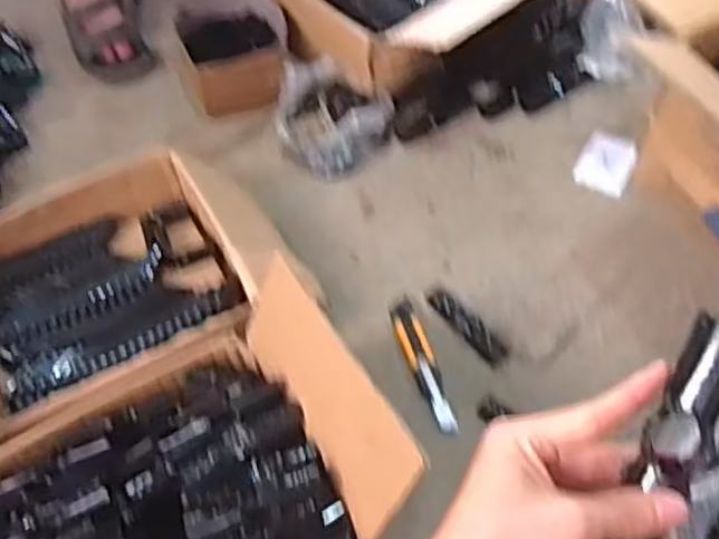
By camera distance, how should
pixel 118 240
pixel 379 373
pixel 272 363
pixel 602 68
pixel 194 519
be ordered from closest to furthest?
pixel 194 519, pixel 272 363, pixel 379 373, pixel 118 240, pixel 602 68

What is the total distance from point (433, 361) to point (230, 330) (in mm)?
257

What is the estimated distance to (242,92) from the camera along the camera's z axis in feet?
4.118

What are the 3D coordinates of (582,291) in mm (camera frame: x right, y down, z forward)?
(283, 28, 1070)

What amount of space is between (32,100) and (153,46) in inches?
8.38

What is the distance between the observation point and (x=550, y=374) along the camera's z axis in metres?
1.009

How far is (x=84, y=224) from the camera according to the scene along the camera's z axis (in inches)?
43.19

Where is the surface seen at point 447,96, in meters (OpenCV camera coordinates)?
(0.131, -0.259, 1.260)

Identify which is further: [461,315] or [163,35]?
[163,35]

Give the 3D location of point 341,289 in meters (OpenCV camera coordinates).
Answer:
(-0.024, 0.026, 1.083)

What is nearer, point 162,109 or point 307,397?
point 307,397

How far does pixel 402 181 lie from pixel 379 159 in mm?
52

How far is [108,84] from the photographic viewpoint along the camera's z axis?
4.428ft

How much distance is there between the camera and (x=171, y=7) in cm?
140.9

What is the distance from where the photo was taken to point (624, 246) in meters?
1.121

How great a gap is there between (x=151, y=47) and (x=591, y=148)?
71.7 cm

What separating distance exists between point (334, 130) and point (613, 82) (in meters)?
0.429

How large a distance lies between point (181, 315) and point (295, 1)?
53.8 centimetres

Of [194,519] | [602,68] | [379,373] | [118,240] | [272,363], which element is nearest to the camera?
[194,519]

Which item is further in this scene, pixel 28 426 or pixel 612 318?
pixel 612 318

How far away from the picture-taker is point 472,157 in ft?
4.058

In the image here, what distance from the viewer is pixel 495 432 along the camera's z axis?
42.2 centimetres

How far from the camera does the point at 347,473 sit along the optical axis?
0.787m
